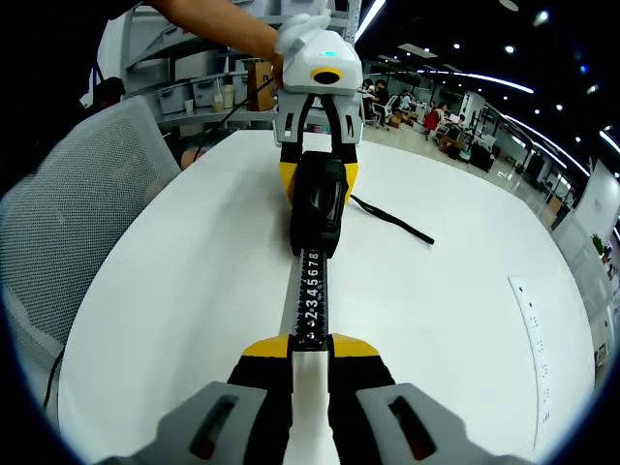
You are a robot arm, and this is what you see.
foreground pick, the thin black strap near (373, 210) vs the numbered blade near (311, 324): The numbered blade
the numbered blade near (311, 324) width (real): 2.0 cm
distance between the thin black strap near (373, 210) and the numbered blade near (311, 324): 18.8 cm
